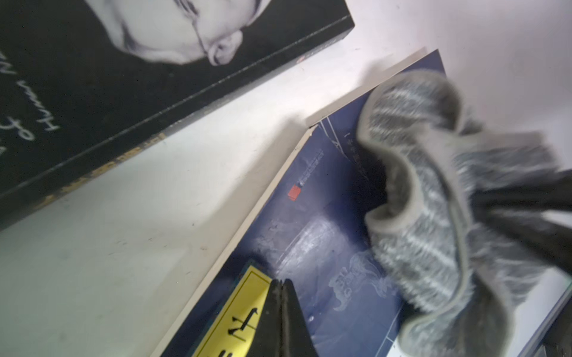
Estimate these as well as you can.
Suppose a toy car drives from the glossy black softcover book at (114,70) straight to the photo's left side. Does it have to cross the middle of the photo?
[a] no
[b] yes
Answer: a
To bring the glossy black softcover book at (114,70) within the gripper's grasp, should the gripper travel toward the camera image's left side?
[a] no
[b] yes
Answer: b
